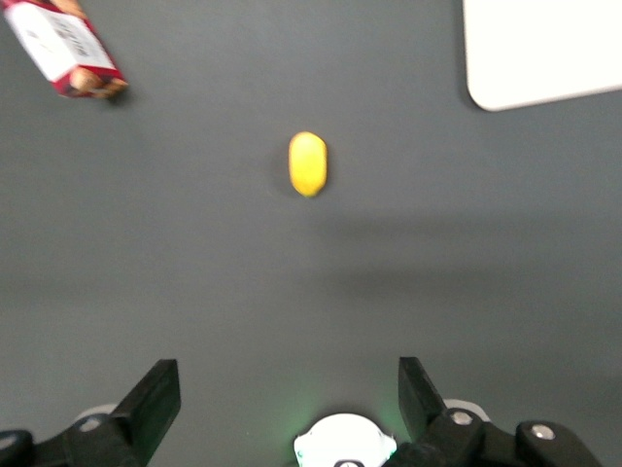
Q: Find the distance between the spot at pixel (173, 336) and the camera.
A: Roughly 0.564m
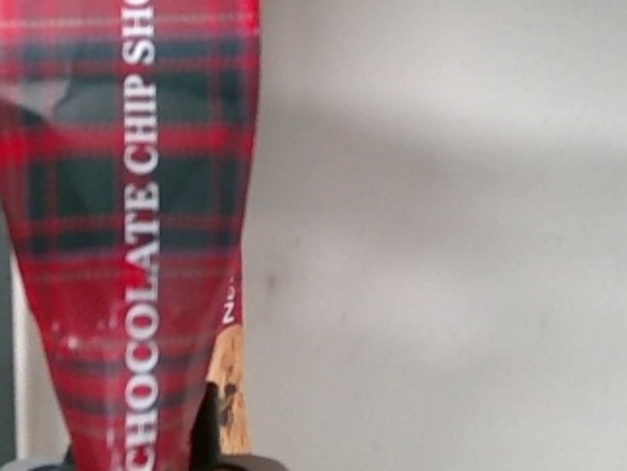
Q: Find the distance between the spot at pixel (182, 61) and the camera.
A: Roughly 0.092m
